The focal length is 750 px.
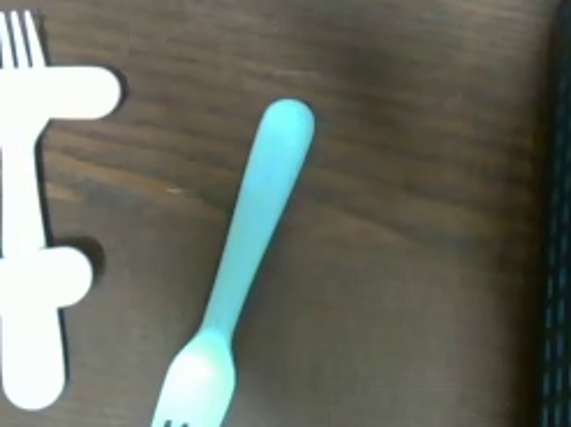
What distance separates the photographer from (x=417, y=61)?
0.330 m

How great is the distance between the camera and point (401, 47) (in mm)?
332

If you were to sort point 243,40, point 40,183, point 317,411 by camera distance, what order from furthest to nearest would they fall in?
point 243,40 → point 40,183 → point 317,411

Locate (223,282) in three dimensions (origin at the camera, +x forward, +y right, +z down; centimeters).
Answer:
(29.5, -2.4, 2.7)

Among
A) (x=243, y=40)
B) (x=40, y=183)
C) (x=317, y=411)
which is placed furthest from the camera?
(x=243, y=40)

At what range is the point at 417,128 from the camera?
0.320 meters

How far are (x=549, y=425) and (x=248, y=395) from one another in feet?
0.362

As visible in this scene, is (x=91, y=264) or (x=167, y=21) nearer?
(x=91, y=264)

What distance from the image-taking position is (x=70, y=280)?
0.929 feet

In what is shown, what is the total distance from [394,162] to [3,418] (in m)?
0.183

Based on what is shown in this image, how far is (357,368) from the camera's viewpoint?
0.289m

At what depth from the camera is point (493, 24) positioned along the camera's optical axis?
337mm

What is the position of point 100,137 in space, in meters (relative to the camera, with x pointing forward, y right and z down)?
(0.315, -0.076, -0.031)

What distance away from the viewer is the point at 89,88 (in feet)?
1.026

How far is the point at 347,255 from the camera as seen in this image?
302mm

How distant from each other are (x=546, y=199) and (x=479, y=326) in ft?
0.195

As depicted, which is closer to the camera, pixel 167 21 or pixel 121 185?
pixel 121 185

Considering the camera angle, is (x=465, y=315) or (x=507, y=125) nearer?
(x=465, y=315)

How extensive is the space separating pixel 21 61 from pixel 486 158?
0.654 ft

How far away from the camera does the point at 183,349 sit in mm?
285

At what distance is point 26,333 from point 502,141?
0.680 ft

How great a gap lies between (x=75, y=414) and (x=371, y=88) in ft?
0.586

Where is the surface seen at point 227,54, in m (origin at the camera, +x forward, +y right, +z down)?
(0.328, -0.025, -0.068)
